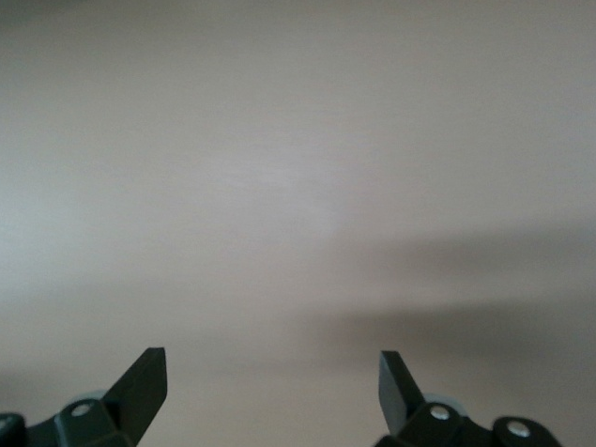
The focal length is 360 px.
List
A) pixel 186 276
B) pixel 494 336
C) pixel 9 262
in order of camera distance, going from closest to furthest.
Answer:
1. pixel 494 336
2. pixel 186 276
3. pixel 9 262

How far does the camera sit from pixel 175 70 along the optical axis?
1.075ft

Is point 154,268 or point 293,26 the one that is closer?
point 293,26

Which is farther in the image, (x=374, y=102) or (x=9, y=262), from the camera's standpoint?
(x=9, y=262)

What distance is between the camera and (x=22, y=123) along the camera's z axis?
14.49 inches

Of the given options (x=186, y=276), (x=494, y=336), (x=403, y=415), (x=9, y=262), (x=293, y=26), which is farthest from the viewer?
(x=9, y=262)

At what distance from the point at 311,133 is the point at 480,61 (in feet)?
0.457

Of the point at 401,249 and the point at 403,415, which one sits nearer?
the point at 403,415

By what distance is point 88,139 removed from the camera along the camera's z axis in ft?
1.154

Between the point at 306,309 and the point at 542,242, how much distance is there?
0.627 ft

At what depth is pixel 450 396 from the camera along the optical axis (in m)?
0.290

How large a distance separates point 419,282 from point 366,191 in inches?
3.33

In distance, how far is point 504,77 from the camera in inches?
10.60

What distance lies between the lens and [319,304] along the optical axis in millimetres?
310

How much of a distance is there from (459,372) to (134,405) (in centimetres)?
25.5

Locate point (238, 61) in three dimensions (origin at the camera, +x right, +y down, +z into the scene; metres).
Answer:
(-0.051, -0.140, 0.314)

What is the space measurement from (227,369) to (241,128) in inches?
8.59

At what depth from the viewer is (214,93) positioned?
0.321m

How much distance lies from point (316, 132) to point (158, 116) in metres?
0.150

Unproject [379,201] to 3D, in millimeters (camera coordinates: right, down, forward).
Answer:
(66, -18, 295)

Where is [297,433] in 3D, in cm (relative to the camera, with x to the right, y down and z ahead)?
(-0.1, 18.7, 32.1)

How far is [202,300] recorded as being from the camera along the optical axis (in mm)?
334

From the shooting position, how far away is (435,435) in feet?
0.311
